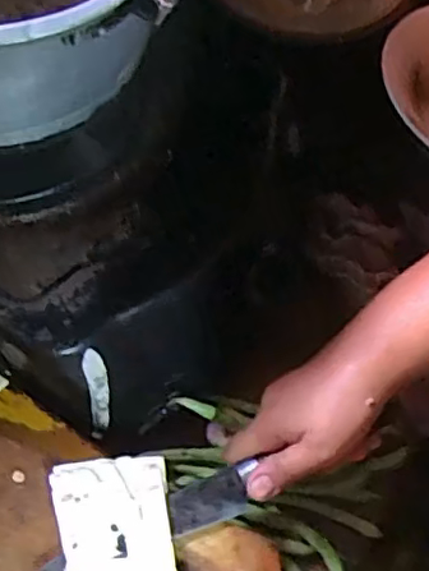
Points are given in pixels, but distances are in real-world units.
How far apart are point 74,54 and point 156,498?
0.264 m

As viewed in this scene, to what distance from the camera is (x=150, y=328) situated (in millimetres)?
462

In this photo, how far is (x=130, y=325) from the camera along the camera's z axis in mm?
453

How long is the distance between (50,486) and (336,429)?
0.580 feet

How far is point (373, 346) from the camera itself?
0.423 m

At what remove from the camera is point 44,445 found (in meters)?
0.463

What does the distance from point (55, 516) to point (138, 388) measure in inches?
3.91

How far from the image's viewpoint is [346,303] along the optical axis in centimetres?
52.7

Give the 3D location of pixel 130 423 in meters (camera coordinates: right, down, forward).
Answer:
(-0.058, 0.096, 0.492)

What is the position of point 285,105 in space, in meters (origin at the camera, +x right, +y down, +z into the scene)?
(0.056, -0.147, 0.598)

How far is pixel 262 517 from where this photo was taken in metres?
0.494

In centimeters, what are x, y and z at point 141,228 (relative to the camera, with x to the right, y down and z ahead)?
(-5.0, -3.8, 47.6)

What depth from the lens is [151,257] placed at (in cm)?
46.6

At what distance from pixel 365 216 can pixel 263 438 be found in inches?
8.82

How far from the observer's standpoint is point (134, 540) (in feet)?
1.417

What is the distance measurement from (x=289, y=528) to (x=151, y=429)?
0.113 m

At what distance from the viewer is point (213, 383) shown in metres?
0.507
